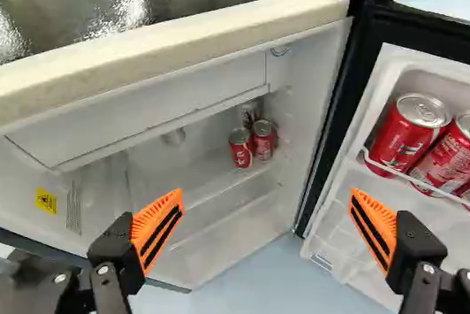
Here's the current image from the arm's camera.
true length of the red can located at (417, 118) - 90 mm
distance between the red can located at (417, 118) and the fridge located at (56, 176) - 459 mm
